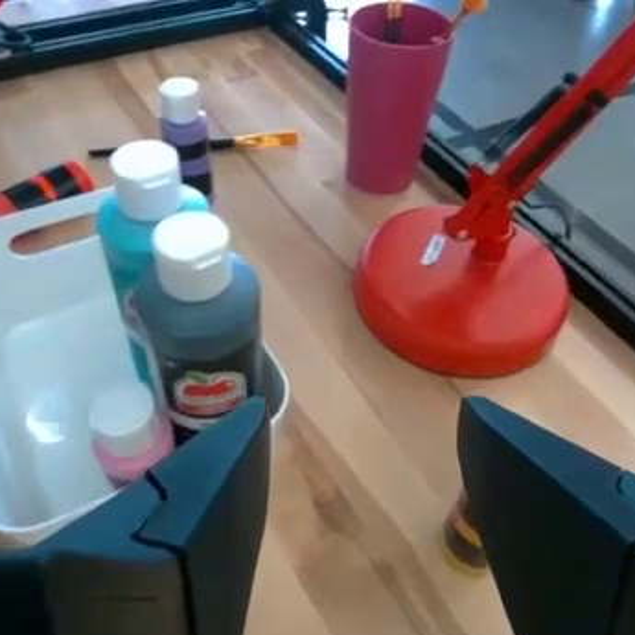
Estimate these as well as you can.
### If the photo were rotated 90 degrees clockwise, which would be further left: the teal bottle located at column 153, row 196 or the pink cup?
The teal bottle.

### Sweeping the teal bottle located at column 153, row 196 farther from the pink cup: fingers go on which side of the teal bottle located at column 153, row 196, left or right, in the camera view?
Right.

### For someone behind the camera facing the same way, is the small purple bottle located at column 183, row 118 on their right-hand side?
No.

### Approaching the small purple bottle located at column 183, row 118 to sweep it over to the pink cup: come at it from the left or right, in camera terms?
Left.

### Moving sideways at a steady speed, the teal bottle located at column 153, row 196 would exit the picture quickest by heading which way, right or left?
Left.

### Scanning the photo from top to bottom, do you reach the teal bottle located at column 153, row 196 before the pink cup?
No.

